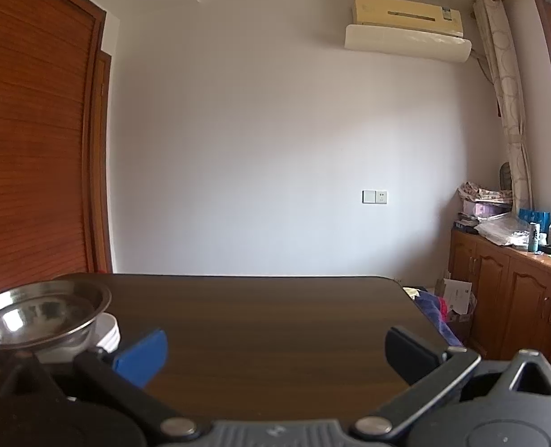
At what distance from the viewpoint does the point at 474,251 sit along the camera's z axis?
64.08 inches

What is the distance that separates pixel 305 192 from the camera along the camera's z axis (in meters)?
2.048

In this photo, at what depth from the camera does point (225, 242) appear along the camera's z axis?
214.6 centimetres

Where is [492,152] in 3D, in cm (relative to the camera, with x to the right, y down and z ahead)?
(140.2, -49.9, 183.2)

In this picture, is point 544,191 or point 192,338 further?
point 544,191

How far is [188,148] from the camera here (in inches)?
82.99

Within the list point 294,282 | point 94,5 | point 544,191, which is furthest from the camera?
point 544,191

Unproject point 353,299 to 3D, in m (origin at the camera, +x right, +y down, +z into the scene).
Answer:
(0.111, 0.107, 0.460)

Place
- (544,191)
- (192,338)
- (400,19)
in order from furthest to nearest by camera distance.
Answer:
(400,19) → (544,191) → (192,338)

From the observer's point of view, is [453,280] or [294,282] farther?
[453,280]

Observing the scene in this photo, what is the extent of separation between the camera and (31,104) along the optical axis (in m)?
0.895

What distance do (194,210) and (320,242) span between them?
2.729 feet

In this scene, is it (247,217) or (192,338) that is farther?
(247,217)

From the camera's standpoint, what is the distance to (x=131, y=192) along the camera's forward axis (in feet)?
7.188

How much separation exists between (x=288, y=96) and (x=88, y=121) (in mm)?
1209

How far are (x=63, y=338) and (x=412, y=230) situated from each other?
204.3 centimetres

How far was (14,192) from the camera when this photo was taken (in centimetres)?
86.7

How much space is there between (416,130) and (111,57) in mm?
2145

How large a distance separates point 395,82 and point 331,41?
48.1 centimetres

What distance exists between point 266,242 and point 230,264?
0.281 metres

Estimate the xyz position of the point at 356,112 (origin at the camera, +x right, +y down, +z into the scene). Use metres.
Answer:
(0.492, -0.689, 1.951)

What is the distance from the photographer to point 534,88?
4.426 feet

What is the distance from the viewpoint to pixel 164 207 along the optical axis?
217.1 centimetres
